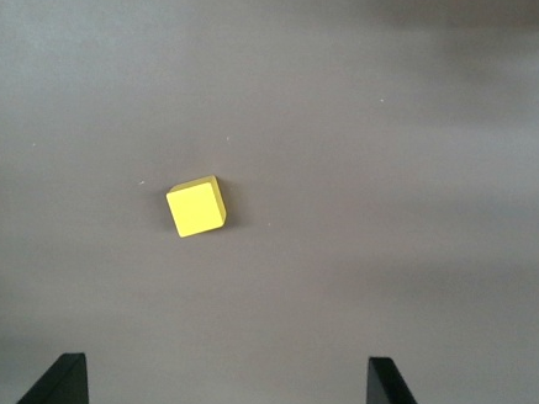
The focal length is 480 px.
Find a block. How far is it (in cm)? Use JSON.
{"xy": [195, 202], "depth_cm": 50.0}
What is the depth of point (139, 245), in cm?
56.6
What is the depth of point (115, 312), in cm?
58.6
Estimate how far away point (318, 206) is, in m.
0.55
